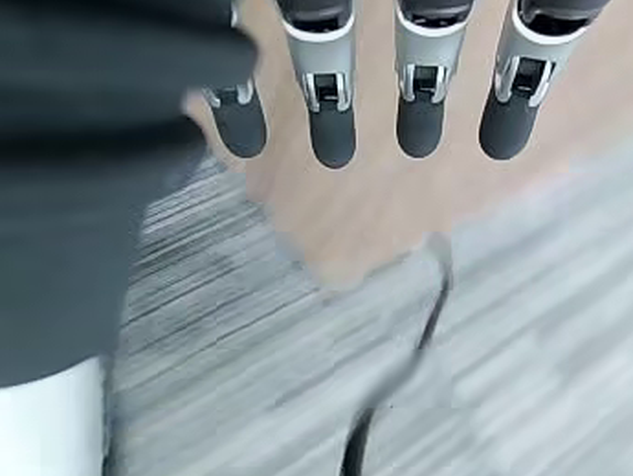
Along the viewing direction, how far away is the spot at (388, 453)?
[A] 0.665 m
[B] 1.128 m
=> [A] 0.665 m
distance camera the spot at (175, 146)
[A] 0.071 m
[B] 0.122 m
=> [A] 0.071 m
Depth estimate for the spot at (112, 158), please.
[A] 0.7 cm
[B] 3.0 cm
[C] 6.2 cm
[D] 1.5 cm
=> [C] 6.2 cm
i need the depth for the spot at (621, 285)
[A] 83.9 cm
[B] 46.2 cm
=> [A] 83.9 cm
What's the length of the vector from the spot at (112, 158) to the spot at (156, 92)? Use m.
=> 0.009 m.
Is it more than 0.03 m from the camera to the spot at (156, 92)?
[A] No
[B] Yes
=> [B] Yes
